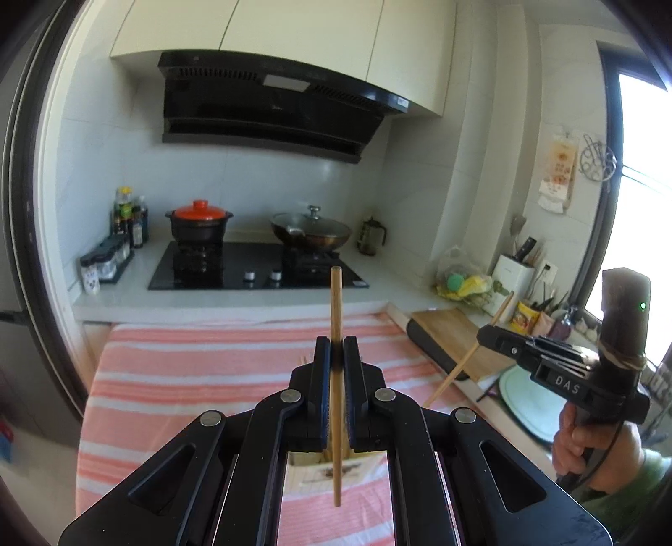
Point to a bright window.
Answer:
(642,167)

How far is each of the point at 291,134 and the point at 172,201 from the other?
1.950ft

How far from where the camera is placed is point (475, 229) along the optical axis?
0.981 m

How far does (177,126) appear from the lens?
750 mm

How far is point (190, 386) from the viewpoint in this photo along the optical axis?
0.446 metres

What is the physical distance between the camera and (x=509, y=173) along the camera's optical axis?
800mm

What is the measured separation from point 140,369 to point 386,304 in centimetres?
76.4

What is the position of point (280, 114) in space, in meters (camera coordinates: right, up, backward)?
(-0.204, 0.628, -0.842)

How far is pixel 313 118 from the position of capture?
0.891 m

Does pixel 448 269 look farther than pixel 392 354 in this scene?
Yes

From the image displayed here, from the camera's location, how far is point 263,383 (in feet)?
1.687

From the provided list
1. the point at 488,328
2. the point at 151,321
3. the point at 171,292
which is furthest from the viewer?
the point at 171,292

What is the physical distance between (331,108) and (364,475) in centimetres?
112.2

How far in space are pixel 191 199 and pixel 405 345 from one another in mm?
1034

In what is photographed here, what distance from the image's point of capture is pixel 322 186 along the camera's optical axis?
1.212 meters

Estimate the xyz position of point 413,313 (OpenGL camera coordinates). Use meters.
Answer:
(0.250, -0.112, -0.784)

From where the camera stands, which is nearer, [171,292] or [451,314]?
[171,292]

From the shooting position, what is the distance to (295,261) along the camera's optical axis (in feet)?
3.134
